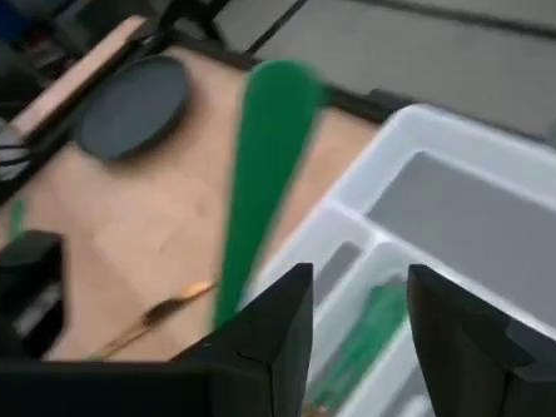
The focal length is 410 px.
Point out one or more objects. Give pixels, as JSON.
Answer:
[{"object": "green handle", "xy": [261, 168]}]

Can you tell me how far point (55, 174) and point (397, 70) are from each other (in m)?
1.427

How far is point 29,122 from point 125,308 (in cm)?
44.3

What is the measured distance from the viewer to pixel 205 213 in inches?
18.61

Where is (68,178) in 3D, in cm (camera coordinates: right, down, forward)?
(-30.0, -4.4, 62.0)

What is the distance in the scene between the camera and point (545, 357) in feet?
0.184

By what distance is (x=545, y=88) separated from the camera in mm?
1325

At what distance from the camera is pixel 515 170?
1.055 ft

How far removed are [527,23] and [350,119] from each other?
153.1 centimetres

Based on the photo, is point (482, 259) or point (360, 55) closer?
point (482, 259)

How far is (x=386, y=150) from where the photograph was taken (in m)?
0.371

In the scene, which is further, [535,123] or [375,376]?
[535,123]

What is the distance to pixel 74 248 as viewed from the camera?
1.752ft

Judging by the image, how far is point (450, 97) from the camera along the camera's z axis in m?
1.475

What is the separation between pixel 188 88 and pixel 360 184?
12.57 inches

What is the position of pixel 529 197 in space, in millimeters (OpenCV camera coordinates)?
(212, -10, 320)

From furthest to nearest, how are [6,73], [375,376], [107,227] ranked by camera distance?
[6,73] > [107,227] > [375,376]

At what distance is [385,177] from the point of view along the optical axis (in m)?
0.384
